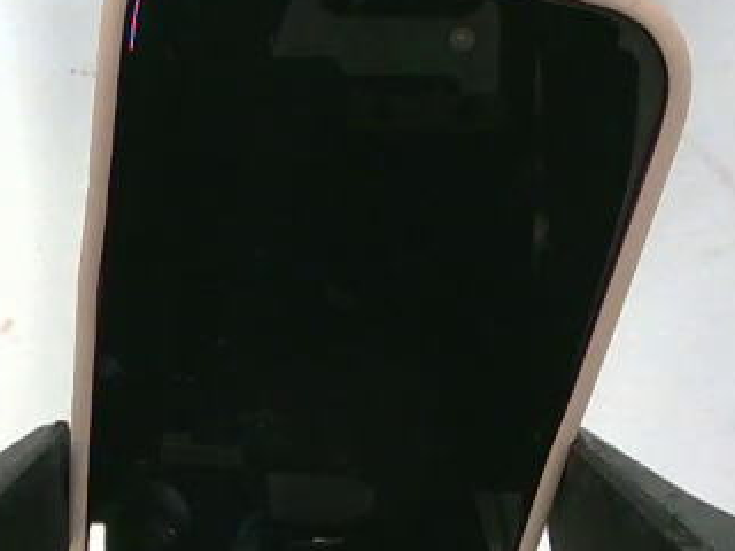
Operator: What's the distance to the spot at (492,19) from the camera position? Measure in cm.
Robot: 11.5 cm
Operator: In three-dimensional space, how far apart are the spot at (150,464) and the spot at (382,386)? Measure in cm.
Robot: 3.8 cm
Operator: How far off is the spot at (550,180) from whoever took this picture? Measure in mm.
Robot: 121 mm
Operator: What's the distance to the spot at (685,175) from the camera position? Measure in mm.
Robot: 204 mm
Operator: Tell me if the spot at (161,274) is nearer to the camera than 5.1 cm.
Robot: No
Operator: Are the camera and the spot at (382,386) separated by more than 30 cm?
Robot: No
